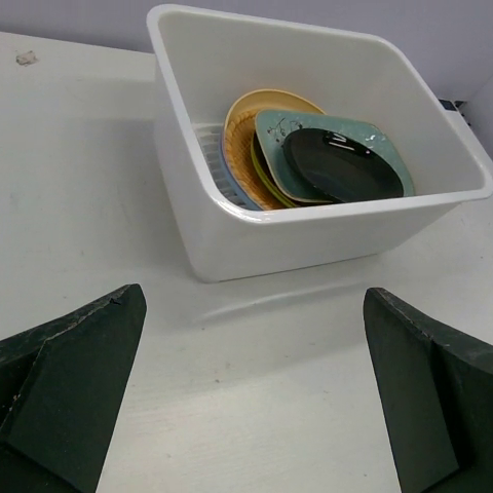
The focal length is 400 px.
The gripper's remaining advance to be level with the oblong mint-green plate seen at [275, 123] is 33.5 cm.
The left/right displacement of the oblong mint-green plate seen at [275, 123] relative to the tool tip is 1.4 cm right.
